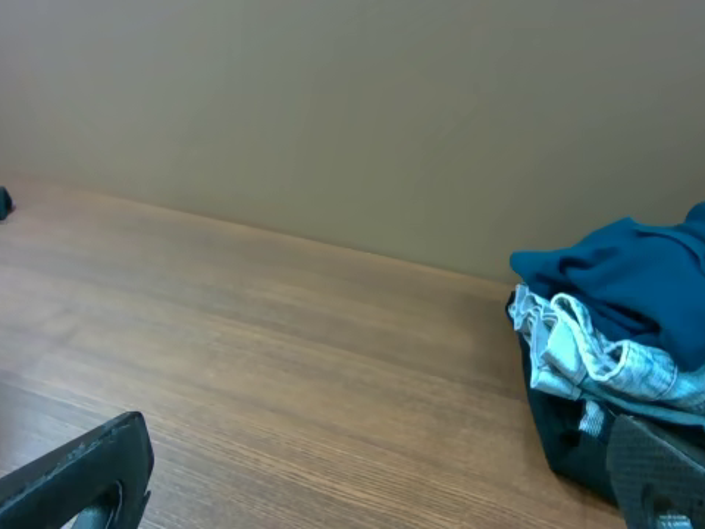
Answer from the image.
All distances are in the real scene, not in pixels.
From the point at x=2, y=40 to the point at x=121, y=219 it is 0.319 m.
Going straight from the point at x=403, y=290 to the point at x=169, y=147 covers 0.403 m.
The distance from the point at x=674, y=404 to the point at x=670, y=337 is 0.052 m.
From where the picture was taken, the point at x=121, y=219 is about 0.700 m away.
